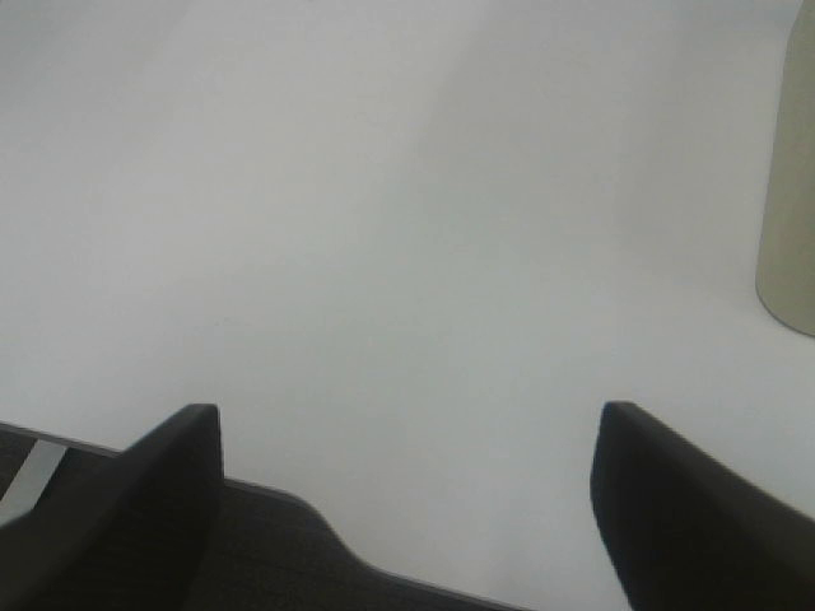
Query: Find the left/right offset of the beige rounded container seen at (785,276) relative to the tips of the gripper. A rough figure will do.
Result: Close to 22 cm right.
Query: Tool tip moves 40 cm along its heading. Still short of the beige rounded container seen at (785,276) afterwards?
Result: no
